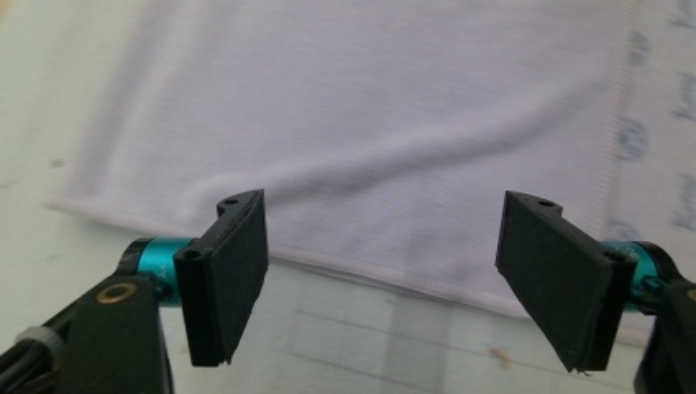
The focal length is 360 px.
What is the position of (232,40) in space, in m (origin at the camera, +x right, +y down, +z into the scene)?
(-0.073, -0.098, 0.222)

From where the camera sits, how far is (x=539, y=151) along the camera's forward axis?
7.04 inches

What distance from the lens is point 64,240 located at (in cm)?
20.3

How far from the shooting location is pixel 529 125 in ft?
0.599

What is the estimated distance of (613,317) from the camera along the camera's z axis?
6.9 cm

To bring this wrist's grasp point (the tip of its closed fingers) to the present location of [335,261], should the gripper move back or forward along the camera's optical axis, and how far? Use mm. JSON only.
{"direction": "forward", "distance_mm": 66}

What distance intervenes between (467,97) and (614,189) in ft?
0.276

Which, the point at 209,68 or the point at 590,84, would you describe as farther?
the point at 209,68

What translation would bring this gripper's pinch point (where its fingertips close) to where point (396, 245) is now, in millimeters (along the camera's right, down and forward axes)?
(14, 17, 64)

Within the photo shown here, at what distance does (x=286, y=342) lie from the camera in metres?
0.173

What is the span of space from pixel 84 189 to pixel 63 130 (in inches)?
1.80

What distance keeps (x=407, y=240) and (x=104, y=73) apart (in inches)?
8.67

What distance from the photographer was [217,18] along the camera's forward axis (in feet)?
0.746

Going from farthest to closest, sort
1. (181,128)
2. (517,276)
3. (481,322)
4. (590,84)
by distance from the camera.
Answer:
(181,128) > (590,84) > (481,322) > (517,276)

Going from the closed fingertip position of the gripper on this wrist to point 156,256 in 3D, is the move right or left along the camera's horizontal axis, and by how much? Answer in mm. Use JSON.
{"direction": "left", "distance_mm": 52}

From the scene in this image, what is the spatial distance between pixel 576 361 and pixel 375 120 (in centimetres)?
14.8

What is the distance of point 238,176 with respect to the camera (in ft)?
0.650

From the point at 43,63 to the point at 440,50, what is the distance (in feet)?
0.855

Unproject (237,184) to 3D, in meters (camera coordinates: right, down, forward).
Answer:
(-0.061, -0.007, 0.197)

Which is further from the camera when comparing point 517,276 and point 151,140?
point 151,140

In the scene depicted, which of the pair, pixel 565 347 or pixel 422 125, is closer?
pixel 565 347

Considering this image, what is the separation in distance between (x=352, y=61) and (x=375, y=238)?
104mm

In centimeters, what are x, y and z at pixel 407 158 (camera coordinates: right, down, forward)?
(3.1, -2.0, 18.7)

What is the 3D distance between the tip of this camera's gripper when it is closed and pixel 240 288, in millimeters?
48

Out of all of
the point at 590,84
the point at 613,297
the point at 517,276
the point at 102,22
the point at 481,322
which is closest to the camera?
the point at 613,297

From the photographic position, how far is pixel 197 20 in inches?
9.04

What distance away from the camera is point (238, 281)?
0.270 ft
